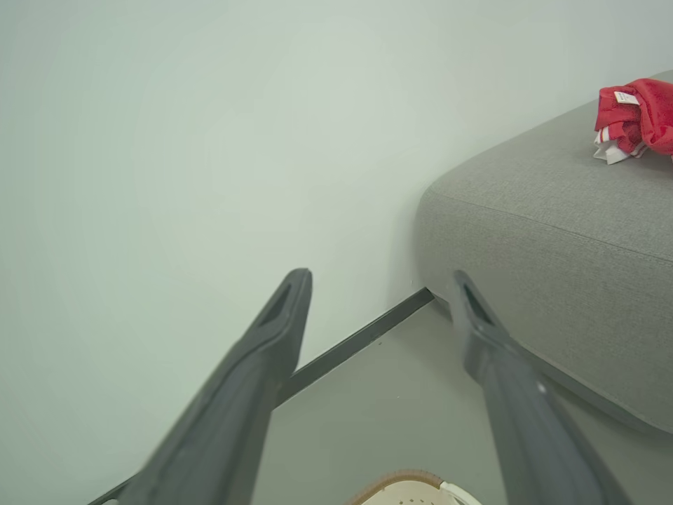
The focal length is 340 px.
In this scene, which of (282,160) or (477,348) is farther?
(282,160)

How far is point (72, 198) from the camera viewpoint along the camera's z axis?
45.3 centimetres

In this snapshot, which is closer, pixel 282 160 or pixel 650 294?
pixel 650 294

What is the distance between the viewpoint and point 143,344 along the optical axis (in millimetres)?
546

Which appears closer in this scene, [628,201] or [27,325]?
[628,201]

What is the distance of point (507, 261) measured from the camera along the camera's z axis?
46.8 cm

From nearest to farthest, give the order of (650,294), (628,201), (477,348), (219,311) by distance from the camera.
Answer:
1. (477,348)
2. (650,294)
3. (628,201)
4. (219,311)

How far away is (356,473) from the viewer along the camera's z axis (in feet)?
1.72

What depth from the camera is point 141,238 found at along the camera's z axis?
502 millimetres

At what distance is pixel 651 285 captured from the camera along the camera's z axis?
1.031 ft

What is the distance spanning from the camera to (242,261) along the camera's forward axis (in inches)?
22.82

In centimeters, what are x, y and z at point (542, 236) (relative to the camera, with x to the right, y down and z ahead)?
(27.3, -2.3, 41.9)

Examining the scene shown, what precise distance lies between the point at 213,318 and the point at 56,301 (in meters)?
0.21

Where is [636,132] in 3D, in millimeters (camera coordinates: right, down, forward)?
(416, -169, 418)

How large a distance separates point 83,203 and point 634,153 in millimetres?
749

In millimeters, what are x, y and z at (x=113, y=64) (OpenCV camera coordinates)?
(-266, -226, 430)

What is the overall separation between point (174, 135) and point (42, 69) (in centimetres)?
14.7

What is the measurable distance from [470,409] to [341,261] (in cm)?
36.0

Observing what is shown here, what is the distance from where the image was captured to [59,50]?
0.40 meters

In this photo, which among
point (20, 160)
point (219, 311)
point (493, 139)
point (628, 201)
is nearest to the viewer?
point (628, 201)

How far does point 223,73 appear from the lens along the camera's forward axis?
1.593 ft

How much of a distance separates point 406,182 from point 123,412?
2.120 feet

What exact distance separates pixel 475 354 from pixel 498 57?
2.620 feet
